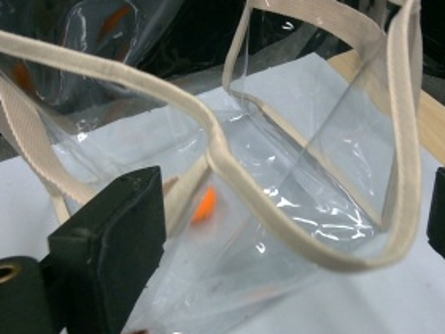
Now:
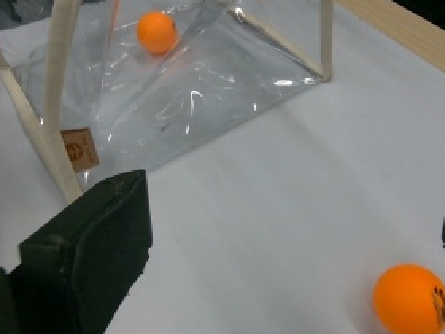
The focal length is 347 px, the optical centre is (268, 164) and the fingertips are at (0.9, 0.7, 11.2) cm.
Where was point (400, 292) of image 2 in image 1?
out of view
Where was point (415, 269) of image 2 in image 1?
out of view
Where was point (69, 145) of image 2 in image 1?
out of view
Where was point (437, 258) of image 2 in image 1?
out of view
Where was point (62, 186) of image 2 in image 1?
out of view
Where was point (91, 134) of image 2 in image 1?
[148, 333]
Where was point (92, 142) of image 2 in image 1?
out of view
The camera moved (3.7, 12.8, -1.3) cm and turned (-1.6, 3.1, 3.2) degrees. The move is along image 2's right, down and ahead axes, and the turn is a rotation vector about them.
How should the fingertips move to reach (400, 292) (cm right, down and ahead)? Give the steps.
Match in image 1: out of view, so can't triangulate
Estimated depth ≈ 18.0 cm
Right of the camera ≈ 7.0 cm
Down from the camera ≈ 6.7 cm
From the fingertips = (right, down, depth) − fingertips = (7.0, 6.7, 18.0) − (0.9, 0.7, 11.2) = (6.1, 6.0, 6.8) cm
Is that point where the fingertips would close? no
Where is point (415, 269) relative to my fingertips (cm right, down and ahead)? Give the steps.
Match in image 1: out of view, so can't triangulate
Estimated depth ≈ 18.7 cm
Right of the camera = (x − centre x) × depth / focal length = (415 − 268) × 18.7 / 347 = 7.9 cm
Down from the camera = (y − centre y) × depth / focal length = (269 − 164) × 18.7 / 347 = 5.7 cm
From the fingertips = (right, down, depth) − fingertips = (7.9, 5.7, 18.7) − (0.9, 0.7, 11.2) = (7.0, 5.0, 7.5) cm
Is that point where the fingertips would close? no
